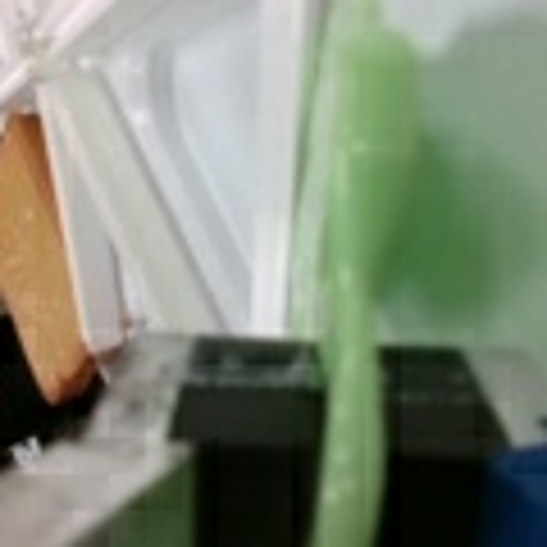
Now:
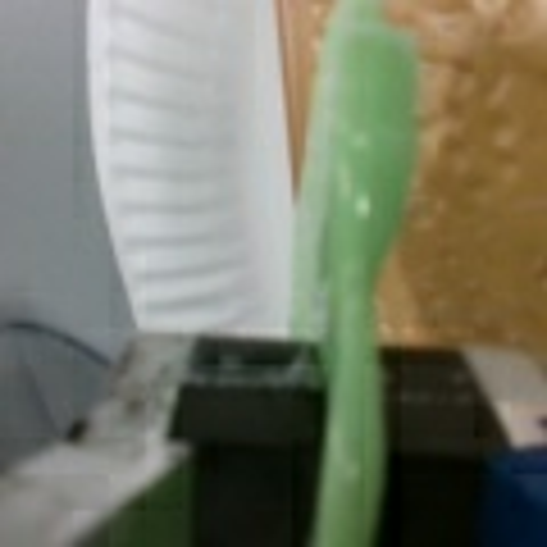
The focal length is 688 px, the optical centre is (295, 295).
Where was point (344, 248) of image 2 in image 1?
moved
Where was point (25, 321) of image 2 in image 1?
out of view
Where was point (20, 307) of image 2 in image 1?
out of view
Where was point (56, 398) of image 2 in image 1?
out of view
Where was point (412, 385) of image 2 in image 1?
on the gripper
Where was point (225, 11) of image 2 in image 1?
out of view
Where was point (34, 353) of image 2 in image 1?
out of view
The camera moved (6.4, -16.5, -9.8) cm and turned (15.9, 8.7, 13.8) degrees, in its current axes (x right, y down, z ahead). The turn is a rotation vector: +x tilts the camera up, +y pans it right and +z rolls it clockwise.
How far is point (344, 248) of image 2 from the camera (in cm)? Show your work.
In image 1: it moved, so can't triangulate
Depth by eye ≈ 6.5 cm
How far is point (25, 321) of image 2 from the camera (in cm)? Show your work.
In image 1: out of view, so can't triangulate
Depth by eye ≈ 27.4 cm
